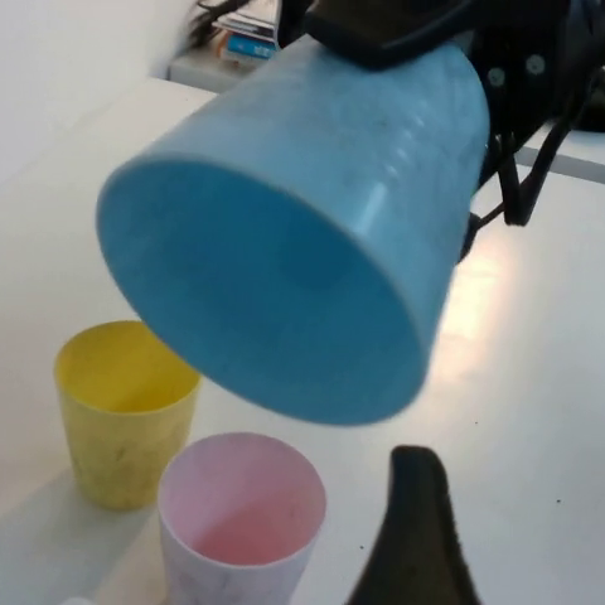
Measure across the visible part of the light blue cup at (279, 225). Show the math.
Physical span ≈ 10.2 cm
Endpoints: (238, 392), (323, 49)
Span in pixels = √((323 - 238)² + (392 - 49)²) = 353 px
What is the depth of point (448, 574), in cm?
7.8
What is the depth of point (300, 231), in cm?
24.5
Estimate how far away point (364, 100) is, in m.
0.19
